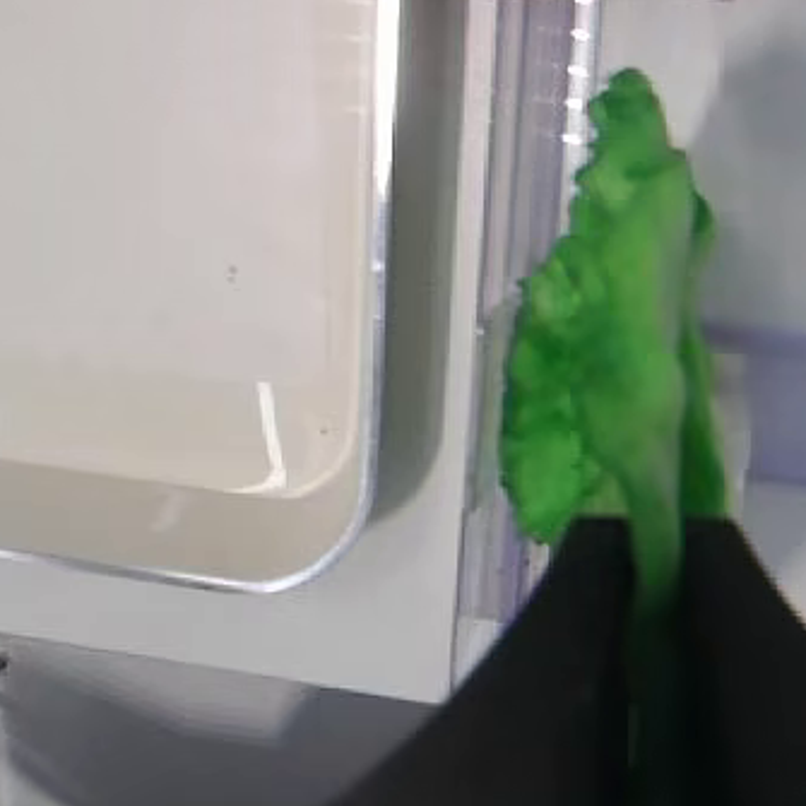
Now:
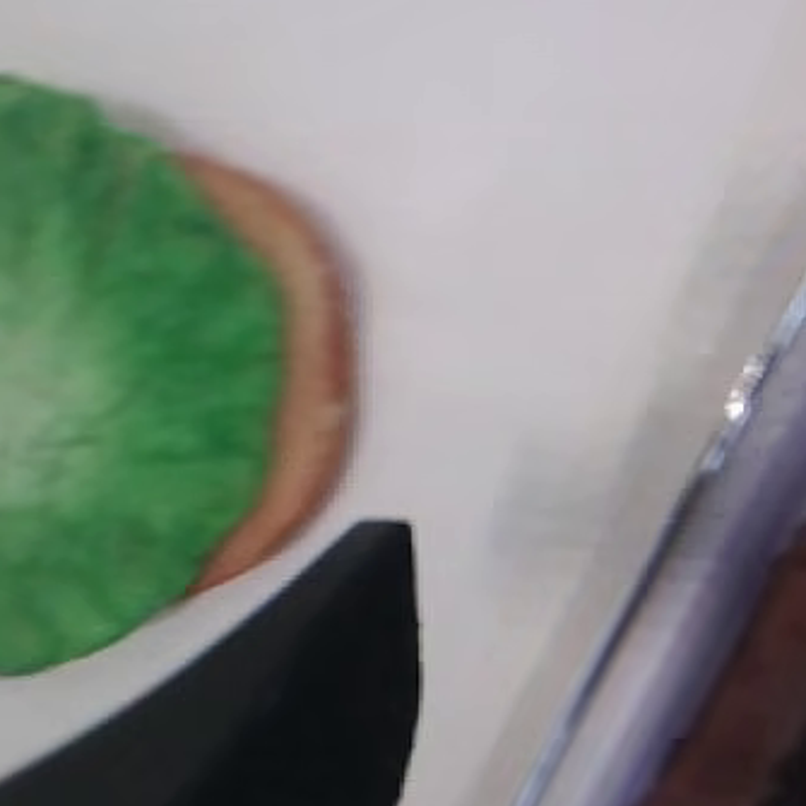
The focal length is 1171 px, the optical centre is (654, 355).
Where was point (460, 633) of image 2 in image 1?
out of view
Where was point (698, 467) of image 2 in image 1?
out of view
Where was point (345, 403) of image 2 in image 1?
out of view
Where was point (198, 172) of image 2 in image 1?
out of view
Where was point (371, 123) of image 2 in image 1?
out of view
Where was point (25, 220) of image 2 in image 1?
out of view
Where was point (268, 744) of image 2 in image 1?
on the gripper
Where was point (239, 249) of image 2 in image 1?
out of view
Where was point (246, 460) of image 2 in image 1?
out of view
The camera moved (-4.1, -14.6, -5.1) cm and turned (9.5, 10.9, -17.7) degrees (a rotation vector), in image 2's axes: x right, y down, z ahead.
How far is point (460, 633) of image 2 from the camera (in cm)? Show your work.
In image 1: out of view, so can't triangulate
Depth by eye ~ 27.7 cm
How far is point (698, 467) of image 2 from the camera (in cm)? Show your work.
In image 1: out of view, so can't triangulate
Depth by eye ~ 27.3 cm
